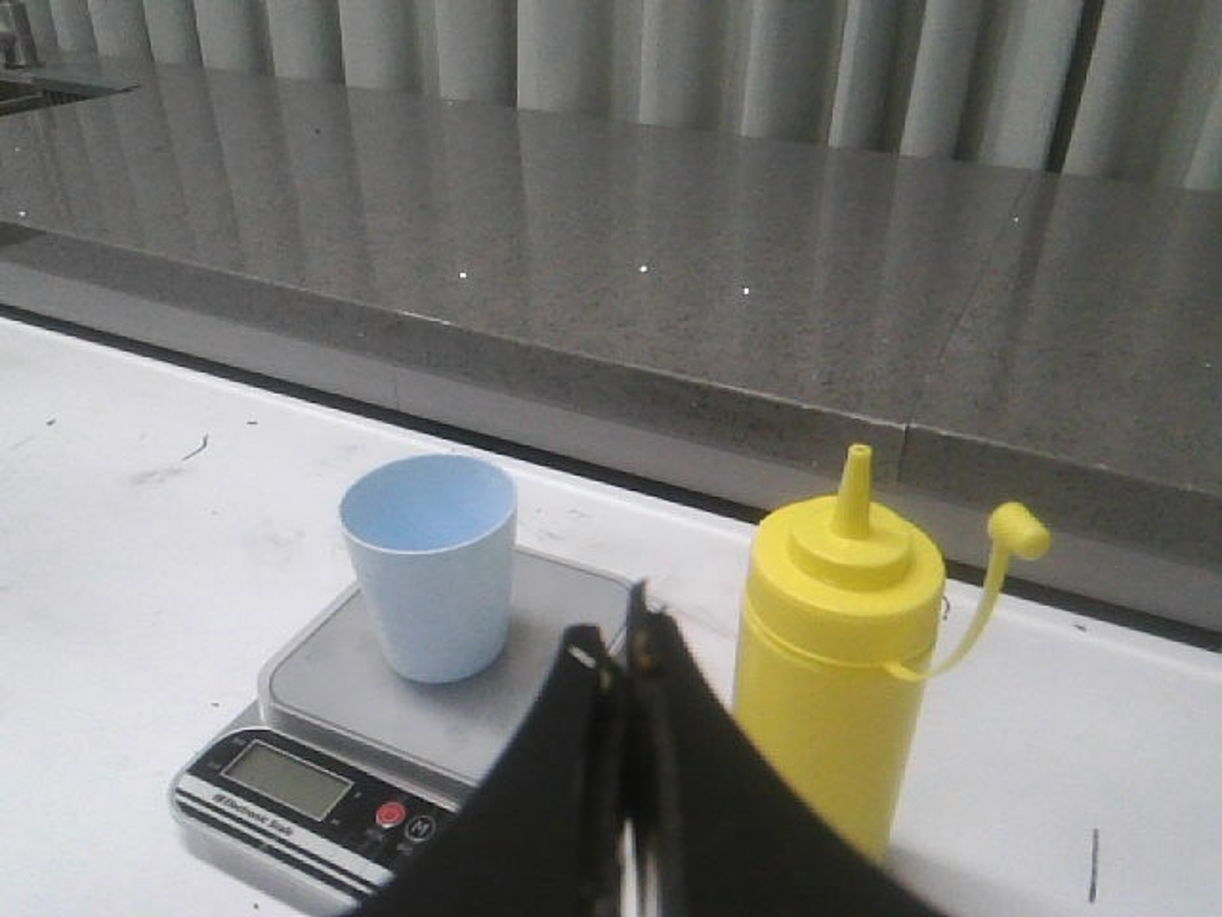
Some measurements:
Which side of the cup is the inner side, facing the bottle at (x=846, y=581), in the image, right or left?
right

From the camera's perspective, is 'to the right of the bottle at (x=846, y=581)' a wrong description of where the cup is?
yes

To blur out the part of the scale at (x=337, y=774) for privacy, which half of the image can stay sharp, left or right?
right

If something moved straight from the lens to each object at the same pace, which trip, to the bottle at (x=846, y=581) or the cup, would be slower?
the cup

